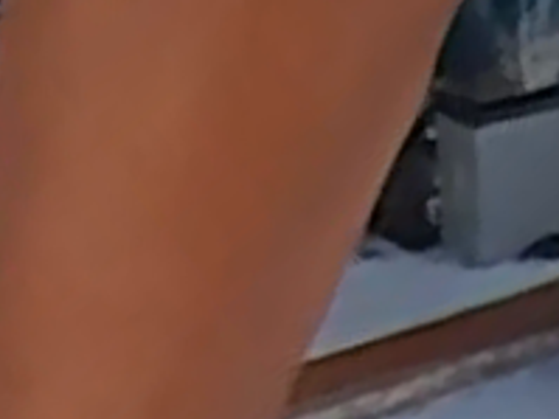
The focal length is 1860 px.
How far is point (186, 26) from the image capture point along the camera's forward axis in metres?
0.31

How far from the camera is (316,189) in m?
0.34

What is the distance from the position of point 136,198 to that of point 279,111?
31mm

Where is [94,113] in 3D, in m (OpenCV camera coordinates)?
(-0.031, -0.016, 0.314)

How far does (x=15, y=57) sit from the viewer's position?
33.1 cm

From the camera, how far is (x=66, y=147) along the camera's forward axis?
31.7 cm

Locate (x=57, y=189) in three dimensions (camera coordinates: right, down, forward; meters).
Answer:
(-0.037, -0.003, 0.317)

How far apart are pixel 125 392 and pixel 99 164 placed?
40mm

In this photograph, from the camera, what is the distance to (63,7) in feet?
1.05

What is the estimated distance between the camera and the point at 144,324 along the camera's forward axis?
0.32 metres

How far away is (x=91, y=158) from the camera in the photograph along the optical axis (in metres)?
0.31

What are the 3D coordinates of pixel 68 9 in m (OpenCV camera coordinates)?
(-0.035, -0.034, 0.321)

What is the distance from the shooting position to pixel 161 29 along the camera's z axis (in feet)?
1.02

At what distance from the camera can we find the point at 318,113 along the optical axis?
334mm

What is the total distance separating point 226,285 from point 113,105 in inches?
1.54
